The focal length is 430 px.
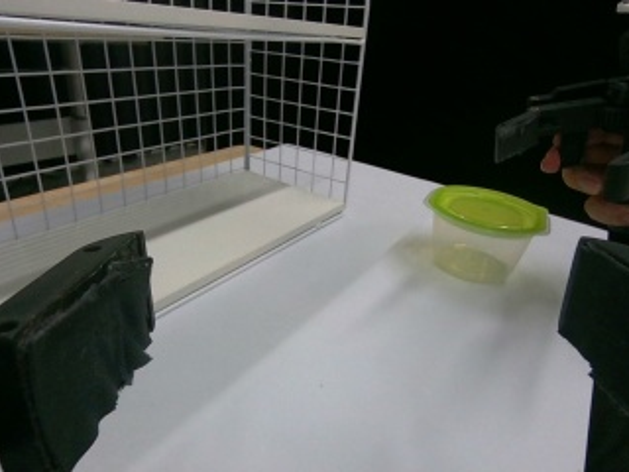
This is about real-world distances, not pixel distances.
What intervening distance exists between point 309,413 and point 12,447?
0.655ft

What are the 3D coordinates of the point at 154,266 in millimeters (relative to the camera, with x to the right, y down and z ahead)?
(-128, 24, 342)

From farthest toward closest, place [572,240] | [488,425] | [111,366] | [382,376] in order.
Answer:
[572,240]
[382,376]
[488,425]
[111,366]

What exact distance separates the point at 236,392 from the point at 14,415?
205 mm

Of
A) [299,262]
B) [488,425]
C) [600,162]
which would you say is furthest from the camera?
[299,262]

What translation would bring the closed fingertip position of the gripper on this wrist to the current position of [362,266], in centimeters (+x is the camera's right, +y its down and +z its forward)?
(3.5, 2.1, 28.5)

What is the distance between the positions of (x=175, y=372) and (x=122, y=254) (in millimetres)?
199

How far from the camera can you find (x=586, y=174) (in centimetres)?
31.6

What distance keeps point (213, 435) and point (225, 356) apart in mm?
60

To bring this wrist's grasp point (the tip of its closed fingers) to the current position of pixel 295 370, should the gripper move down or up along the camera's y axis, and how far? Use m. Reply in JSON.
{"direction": "down", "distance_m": 0.079}

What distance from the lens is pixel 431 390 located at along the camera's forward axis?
26.6cm

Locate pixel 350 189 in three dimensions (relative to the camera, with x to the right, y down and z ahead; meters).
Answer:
(0.049, -0.063, 0.582)

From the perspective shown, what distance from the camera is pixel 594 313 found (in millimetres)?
75

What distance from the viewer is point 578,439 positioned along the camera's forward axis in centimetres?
24.2

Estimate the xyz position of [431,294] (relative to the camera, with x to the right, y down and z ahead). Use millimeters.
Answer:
(101, 50, 366)

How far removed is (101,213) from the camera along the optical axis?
0.419 meters

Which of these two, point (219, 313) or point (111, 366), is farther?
point (219, 313)

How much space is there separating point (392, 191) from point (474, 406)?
0.367m

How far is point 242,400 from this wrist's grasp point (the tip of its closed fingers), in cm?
16.9

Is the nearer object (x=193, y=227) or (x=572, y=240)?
(x=193, y=227)

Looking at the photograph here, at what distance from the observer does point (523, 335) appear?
1.065ft

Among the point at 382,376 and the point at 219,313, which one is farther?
the point at 219,313

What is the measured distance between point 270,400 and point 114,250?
0.190m

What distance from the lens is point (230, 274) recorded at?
0.362 metres

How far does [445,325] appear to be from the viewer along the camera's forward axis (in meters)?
0.328

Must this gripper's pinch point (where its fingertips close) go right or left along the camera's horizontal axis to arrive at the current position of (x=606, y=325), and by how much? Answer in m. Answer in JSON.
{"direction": "right", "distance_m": 0.040}

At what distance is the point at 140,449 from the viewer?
0.704 ft
